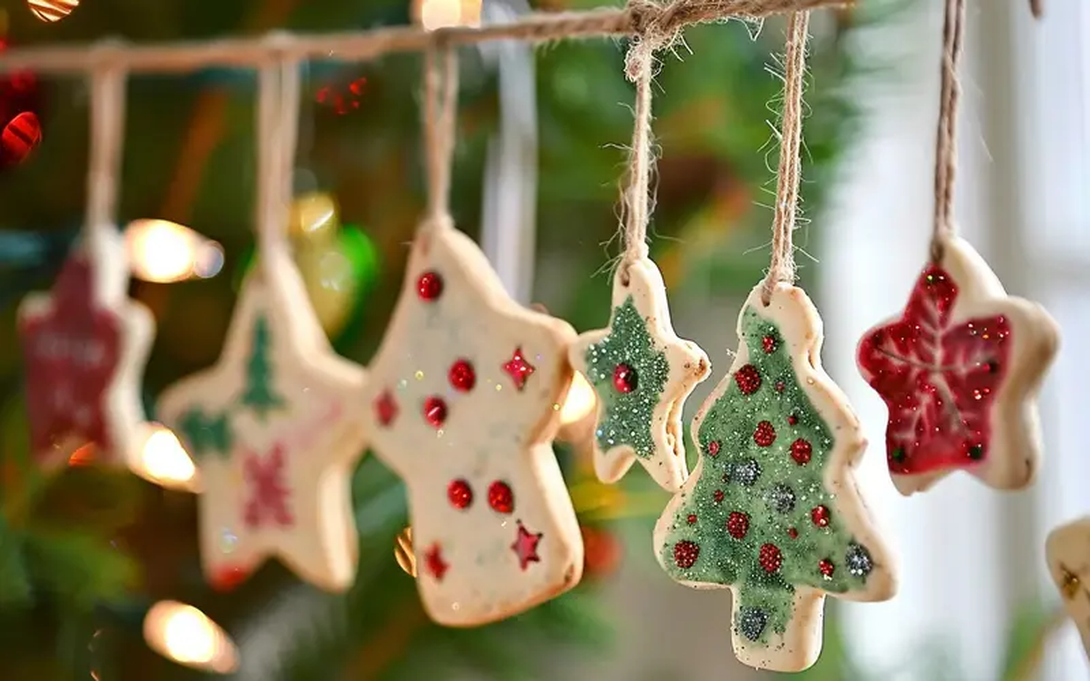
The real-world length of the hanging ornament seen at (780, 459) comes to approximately one hundred forty millimetres.
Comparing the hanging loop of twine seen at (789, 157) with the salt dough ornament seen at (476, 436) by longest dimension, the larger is the salt dough ornament.
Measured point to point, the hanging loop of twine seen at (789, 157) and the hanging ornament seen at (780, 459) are sixty-six millimetres apart.
